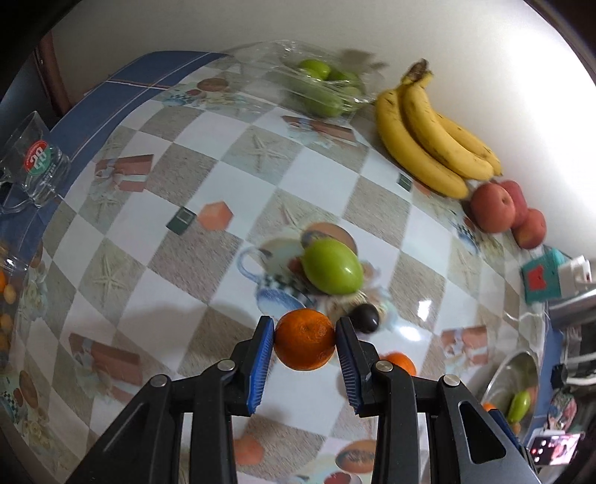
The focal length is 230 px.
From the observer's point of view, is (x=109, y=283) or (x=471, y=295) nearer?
(x=109, y=283)

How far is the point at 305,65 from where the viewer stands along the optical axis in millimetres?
248

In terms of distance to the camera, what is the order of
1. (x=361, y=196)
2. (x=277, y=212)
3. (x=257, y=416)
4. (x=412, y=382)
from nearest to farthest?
(x=412, y=382)
(x=257, y=416)
(x=277, y=212)
(x=361, y=196)

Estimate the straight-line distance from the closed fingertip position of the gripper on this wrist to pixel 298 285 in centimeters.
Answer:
5.6

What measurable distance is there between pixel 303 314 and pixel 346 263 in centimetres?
5.7

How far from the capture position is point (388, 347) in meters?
0.182

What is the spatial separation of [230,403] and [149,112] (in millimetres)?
332

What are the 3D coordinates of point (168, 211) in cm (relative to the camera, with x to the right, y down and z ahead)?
(-12.1, -4.6, 17.9)

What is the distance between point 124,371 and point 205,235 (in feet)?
0.463

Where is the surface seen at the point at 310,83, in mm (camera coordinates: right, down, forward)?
(10, -208, 207)

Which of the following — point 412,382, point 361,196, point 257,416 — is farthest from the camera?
point 361,196

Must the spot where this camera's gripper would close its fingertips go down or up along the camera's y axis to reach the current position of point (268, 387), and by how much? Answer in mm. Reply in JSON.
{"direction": "down", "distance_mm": 61}

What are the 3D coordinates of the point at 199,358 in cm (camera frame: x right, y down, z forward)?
(-7.9, 7.4, 15.1)

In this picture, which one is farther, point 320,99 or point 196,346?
point 320,99

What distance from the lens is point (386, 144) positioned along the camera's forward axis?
239 mm

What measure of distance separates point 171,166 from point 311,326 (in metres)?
0.204

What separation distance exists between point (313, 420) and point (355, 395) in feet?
0.392

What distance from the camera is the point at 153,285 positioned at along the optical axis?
159 millimetres

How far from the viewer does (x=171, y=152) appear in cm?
19.4

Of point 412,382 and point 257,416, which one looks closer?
point 412,382

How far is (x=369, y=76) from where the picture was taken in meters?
0.257

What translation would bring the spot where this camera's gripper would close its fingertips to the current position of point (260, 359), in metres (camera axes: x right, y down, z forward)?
(-0.016, 0.003, -0.048)

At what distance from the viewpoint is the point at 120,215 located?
0.168 m

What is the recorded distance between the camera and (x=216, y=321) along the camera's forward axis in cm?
16.3

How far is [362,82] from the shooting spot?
0.809 feet

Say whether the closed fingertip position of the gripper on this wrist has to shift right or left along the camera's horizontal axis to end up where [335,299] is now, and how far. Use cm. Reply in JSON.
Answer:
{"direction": "right", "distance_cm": 2.8}

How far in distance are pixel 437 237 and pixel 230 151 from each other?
24.3 centimetres
